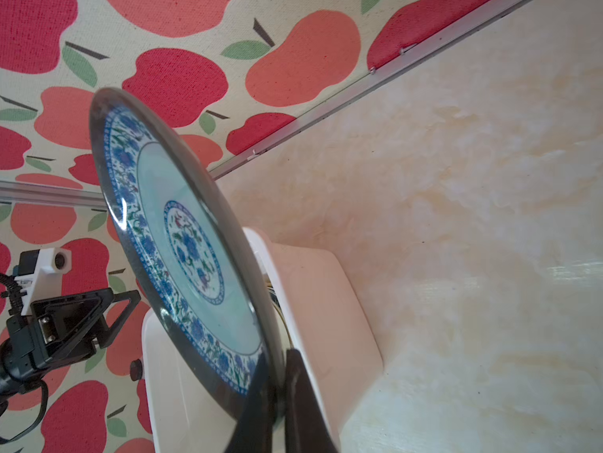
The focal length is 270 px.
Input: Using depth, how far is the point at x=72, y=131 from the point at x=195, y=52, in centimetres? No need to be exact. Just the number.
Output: 30
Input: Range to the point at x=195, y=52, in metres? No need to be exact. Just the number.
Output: 0.35
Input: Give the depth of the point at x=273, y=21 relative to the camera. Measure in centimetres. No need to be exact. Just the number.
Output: 34
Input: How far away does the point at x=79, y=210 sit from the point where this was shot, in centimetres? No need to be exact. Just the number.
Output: 69
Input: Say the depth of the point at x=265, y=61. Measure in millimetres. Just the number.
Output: 386
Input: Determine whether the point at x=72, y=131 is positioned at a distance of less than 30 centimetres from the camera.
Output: No
